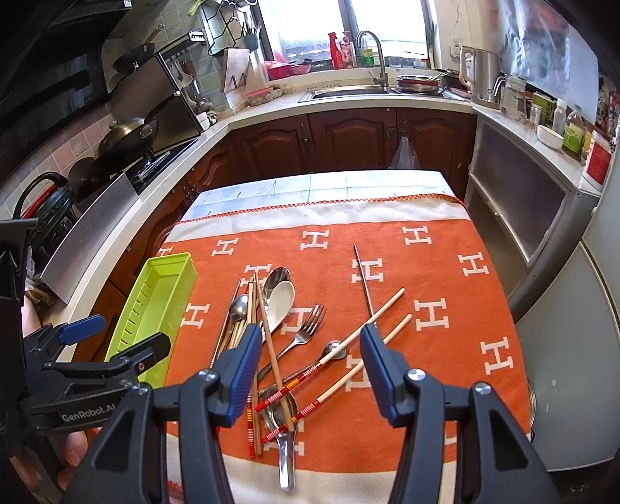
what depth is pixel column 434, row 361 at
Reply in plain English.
Maybe 23.6 cm.
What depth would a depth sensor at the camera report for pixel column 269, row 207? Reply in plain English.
Its depth is about 48.8 cm.
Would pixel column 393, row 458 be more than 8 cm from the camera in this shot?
yes
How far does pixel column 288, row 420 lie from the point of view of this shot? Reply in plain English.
It's about 21.1 cm away.
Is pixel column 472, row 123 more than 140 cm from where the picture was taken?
no
